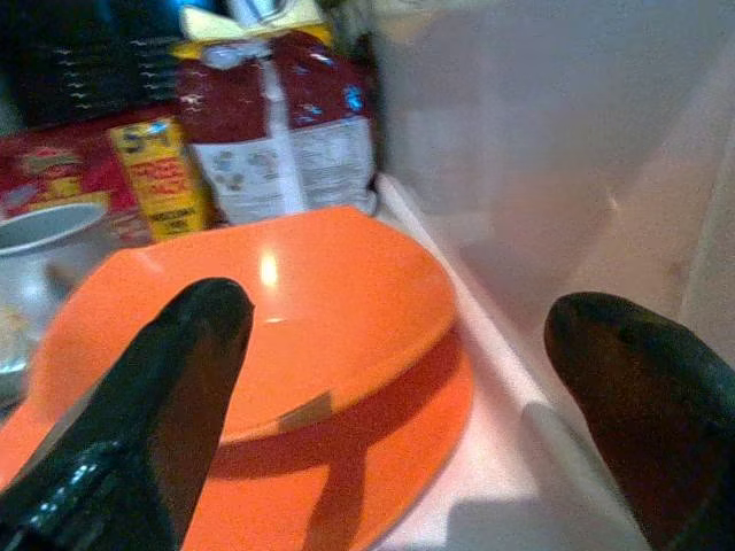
i need the depth for the spot at pixel <37, 180>
I'd say 387mm.
Camera-wise, the spot at pixel <706, 378> or the spot at pixel <353, 529>, which is closer?
The spot at pixel <706, 378>, I think.
What's the camera depth reading for the spot at pixel <248, 219>?
Its depth is about 402mm.
How far back from the lens is the spot at pixel <716, 324>?
Roughly 88mm from the viewpoint.
is the spot at pixel <307, 475> more distant from the lens than the spot at pixel <634, 413>
Answer yes or no.
Yes
What's the length of the vector from the spot at pixel <248, 219> to the spot at pixel <716, 324>?
Around 360mm, point to point.
Give an estimate of the distance between the spot at pixel <706, 378> and the spot at pixel <634, 413>.
It's about 14mm.
